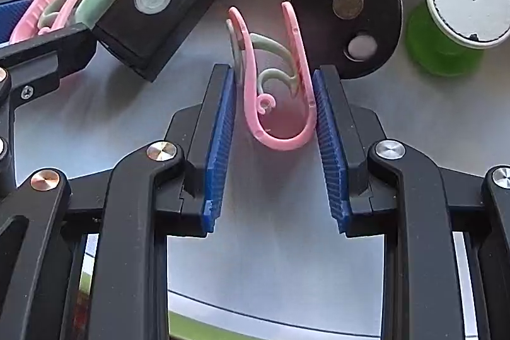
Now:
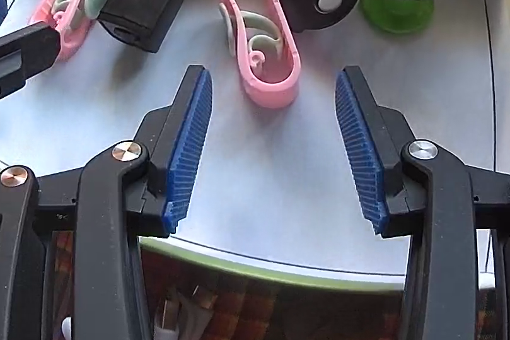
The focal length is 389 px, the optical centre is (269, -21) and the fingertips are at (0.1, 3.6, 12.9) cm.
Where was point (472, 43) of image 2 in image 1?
out of view
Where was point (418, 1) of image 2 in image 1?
[477, 50]
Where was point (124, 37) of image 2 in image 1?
[122, 60]
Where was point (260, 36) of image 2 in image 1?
[272, 71]
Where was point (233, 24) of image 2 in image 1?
[241, 51]
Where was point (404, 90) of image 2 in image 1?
[449, 142]
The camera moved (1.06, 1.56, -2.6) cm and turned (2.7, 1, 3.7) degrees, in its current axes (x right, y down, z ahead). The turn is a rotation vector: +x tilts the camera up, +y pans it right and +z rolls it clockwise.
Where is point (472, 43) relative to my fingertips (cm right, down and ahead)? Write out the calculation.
In image 1: out of view, so can't triangulate
Depth by eye ≈ 15.1 cm
Right of the camera ≈ 8.8 cm
Down from the camera ≈ 2.8 cm
Offset = (right, down, depth) - fingertips = (8.8, 2.8, 15.1) - (0.1, 3.6, 12.9) = (8.7, -0.8, 2.2) cm
Is that point where the fingertips would close? no
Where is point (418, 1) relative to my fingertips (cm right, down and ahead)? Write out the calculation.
In image 1: (477, 50)
Lens distortion: too large to triangulate
Depth by eye ≈ 15.4 cm
Right of the camera ≈ 6.2 cm
Down from the camera ≈ 0.9 cm
Offset = (right, down, depth) - fingertips = (6.2, 0.9, 15.4) - (0.1, 3.6, 12.9) = (6.1, -2.7, 2.5) cm
Is that point where the fingertips would close? no
